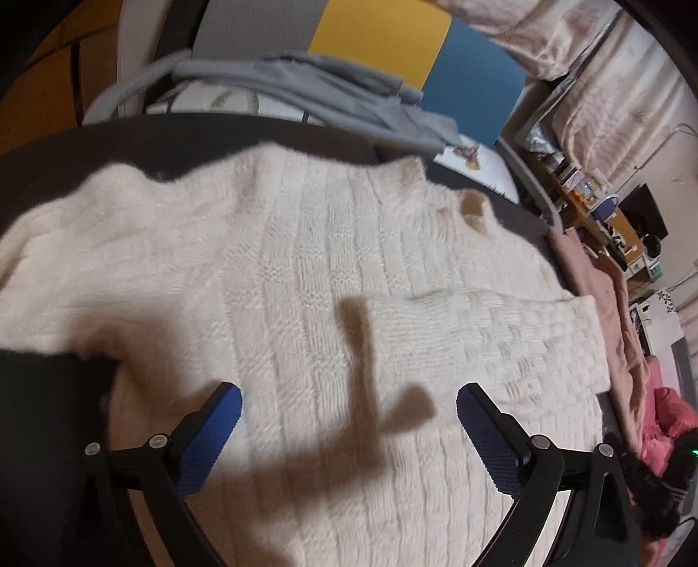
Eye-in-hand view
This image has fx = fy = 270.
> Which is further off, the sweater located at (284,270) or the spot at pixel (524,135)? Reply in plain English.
My answer is the spot at pixel (524,135).
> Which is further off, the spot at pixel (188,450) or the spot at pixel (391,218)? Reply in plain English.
My answer is the spot at pixel (391,218).
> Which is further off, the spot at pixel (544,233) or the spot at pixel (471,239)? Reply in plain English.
My answer is the spot at pixel (544,233).
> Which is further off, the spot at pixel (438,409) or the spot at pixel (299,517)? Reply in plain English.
My answer is the spot at pixel (438,409).
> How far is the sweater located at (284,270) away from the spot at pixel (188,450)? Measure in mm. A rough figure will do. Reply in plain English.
Looks like 113 mm.
